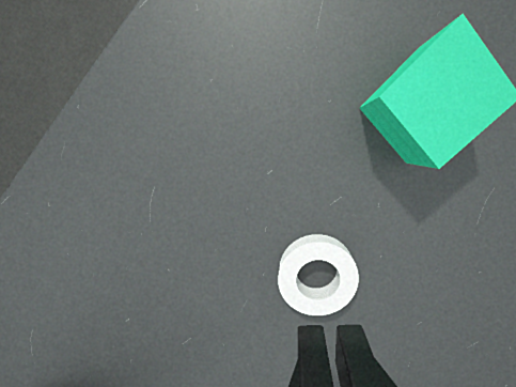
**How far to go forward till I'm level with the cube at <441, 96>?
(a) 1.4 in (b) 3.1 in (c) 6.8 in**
b

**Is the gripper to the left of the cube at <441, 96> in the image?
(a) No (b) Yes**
b

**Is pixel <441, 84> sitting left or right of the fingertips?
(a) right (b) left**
a

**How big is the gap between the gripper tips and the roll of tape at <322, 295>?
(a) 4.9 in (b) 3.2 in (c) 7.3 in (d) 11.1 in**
a

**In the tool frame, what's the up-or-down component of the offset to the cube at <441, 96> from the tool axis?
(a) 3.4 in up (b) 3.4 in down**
a

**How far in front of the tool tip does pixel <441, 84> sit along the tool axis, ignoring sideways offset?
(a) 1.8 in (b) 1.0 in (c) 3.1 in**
c

